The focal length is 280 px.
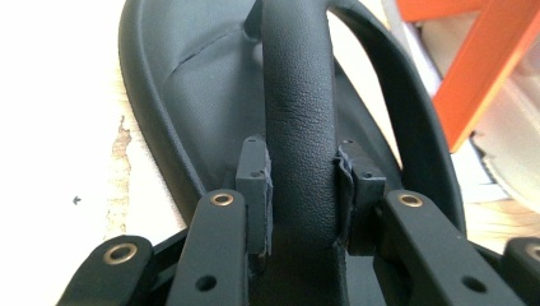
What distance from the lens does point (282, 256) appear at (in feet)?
0.280

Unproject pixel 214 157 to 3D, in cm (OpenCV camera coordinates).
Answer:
(-2.4, 0.2, 11.8)

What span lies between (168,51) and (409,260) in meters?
0.122

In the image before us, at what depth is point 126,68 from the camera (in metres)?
0.107

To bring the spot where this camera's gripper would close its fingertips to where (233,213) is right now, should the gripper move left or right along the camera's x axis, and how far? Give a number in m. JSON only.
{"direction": "left", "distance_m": 0.018}

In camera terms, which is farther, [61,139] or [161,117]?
[61,139]

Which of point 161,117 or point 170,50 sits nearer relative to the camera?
point 161,117

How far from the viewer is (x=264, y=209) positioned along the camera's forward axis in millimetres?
76

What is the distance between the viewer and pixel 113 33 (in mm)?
146

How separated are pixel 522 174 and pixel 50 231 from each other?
0.816 feet

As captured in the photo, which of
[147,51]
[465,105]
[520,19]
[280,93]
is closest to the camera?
[280,93]

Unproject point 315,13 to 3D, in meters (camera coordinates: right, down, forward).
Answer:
(0.015, -0.046, 0.091)

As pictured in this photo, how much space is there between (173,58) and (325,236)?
0.102m

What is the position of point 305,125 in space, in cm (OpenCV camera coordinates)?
(1.1, -0.8, 8.4)

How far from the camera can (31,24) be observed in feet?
0.440

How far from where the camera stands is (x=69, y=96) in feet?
0.421

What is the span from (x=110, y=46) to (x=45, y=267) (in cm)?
10.6

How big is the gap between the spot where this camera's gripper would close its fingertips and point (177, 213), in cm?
5.9

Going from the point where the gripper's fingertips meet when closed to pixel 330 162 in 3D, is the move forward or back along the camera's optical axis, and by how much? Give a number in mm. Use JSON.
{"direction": "back", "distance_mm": 26}

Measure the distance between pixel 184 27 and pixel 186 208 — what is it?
0.294ft

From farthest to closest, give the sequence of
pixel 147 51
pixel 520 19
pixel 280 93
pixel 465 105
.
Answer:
1. pixel 465 105
2. pixel 520 19
3. pixel 147 51
4. pixel 280 93

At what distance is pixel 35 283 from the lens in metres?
0.102

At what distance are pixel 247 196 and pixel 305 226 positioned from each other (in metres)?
0.022

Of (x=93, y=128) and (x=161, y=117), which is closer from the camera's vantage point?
(x=161, y=117)

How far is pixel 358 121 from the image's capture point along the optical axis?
6.75 inches

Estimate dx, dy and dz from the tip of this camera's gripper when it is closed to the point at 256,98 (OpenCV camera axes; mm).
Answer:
(-17, -30, 33)

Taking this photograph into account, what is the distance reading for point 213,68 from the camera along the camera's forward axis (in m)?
0.142
